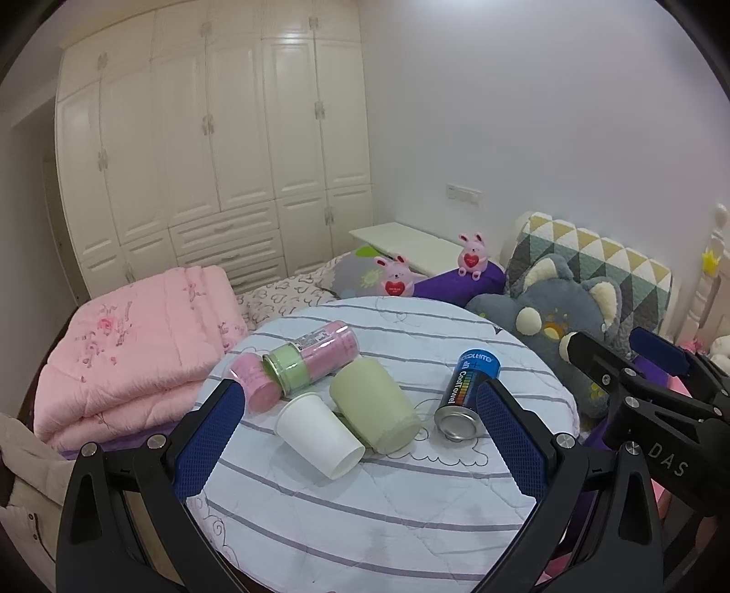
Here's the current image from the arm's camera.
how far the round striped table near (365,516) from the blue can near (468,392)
about 17.9 cm
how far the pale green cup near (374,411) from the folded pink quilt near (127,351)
about 89.9 cm
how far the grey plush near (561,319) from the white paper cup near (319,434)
about 79.5 cm
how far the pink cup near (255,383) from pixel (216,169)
about 175.7 cm
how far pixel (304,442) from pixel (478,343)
about 33.3 cm
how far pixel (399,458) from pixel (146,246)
about 200.8 cm
